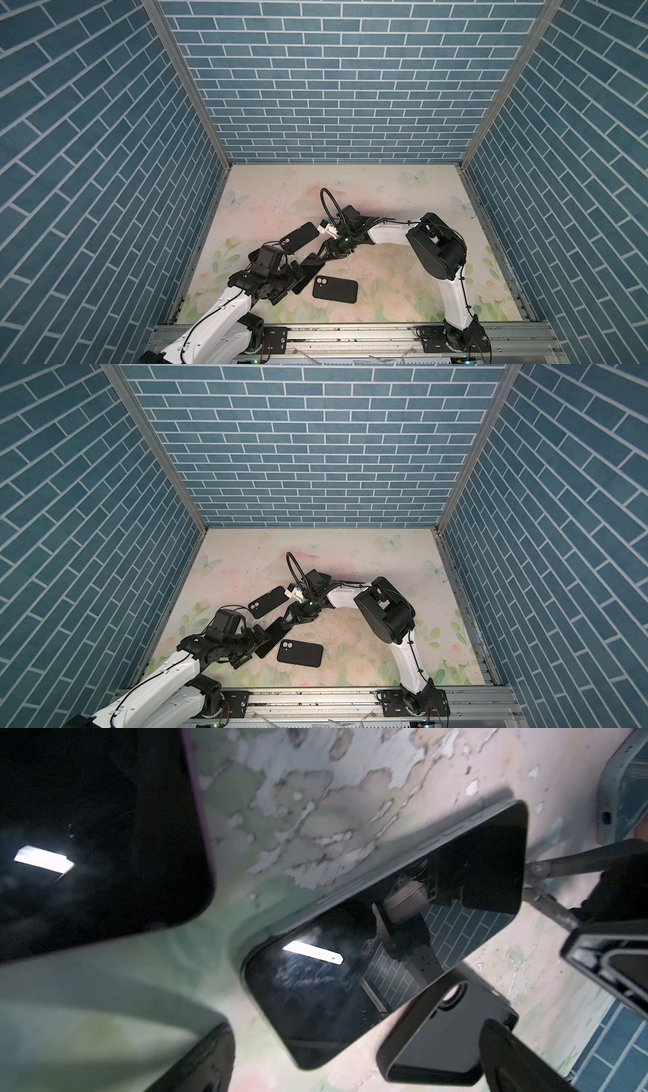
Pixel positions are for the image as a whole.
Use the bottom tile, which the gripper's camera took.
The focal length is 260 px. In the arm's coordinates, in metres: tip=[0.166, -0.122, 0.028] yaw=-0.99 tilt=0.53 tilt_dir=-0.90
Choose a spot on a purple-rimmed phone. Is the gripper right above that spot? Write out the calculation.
Purple-rimmed phone: at (96, 791)
Spot straight below the gripper: (334, 1001)
Gap right in the image ≈ -0.050 m
Gap up in the image ≈ 0.080 m
Image right, in the arm's axes = (cos(yaw), sin(yaw)) = (cos(-0.99), sin(-0.99)) = (0.549, -0.836)
Image up, in the arm's axes = (-sin(yaw), cos(yaw)) = (0.836, 0.549)
Move = gap right * image right + gap up * image up = -0.050 * (0.549, -0.836) + 0.080 * (0.836, 0.549) = (0.039, 0.086) m
Goal = tip + move = (0.166, -0.122) + (0.039, 0.086) = (0.205, -0.036) m
Distance to move = sqrt(0.039^2 + 0.086^2) = 0.094 m
Lined up (within 0.02 m)? 0.094 >= 0.02, so no
